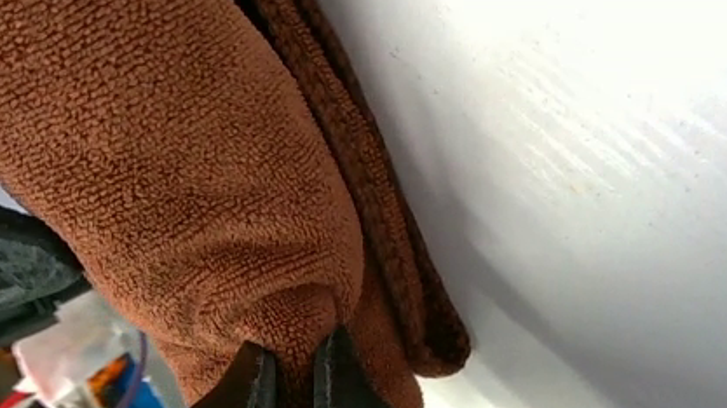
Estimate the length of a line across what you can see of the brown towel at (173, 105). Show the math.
Physical span ≈ 6.6 cm
Opposite edges: (13, 194), (324, 23)
Span in pixels = sqrt((324 - 13)^2 + (194 - 23)^2) = 355 px
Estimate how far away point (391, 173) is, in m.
0.141
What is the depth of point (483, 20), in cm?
10.0
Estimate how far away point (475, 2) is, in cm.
10.0
